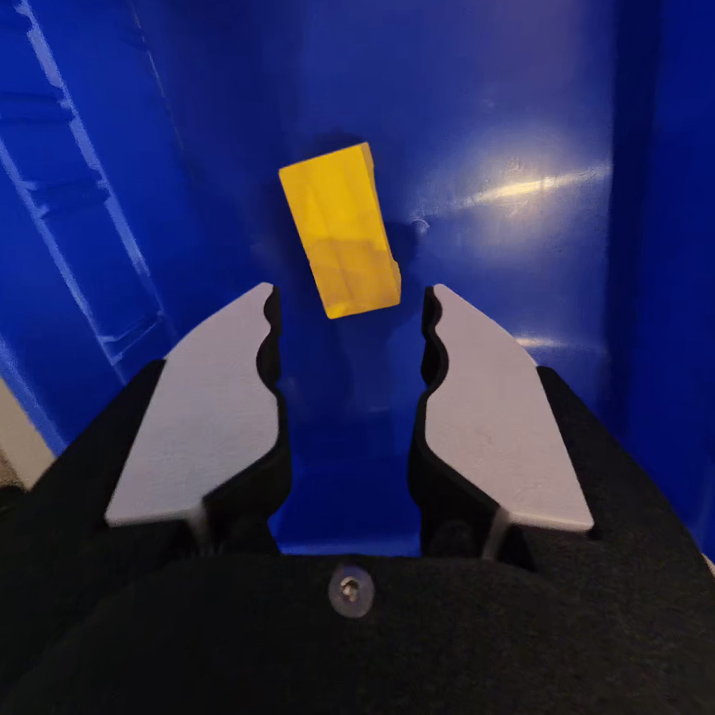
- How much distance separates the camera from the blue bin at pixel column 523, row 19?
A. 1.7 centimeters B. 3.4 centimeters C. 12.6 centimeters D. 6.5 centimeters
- C
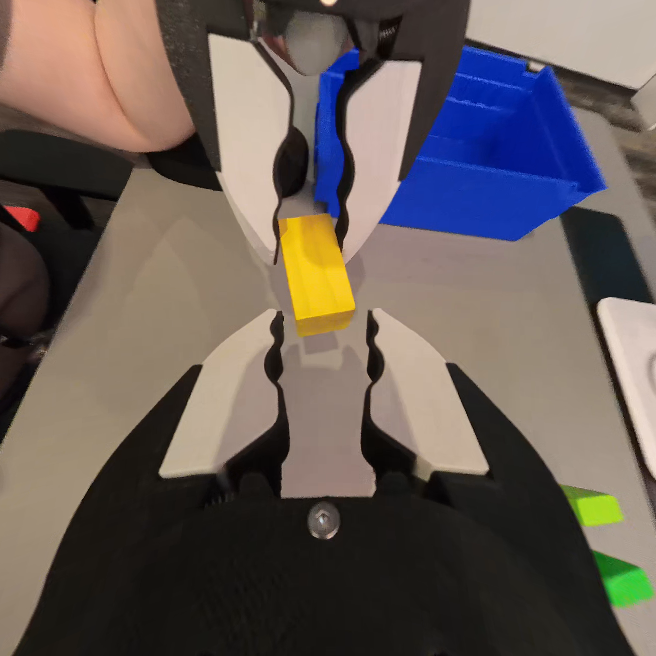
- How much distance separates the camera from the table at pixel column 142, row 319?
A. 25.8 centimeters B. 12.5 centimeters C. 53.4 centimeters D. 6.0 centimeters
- A
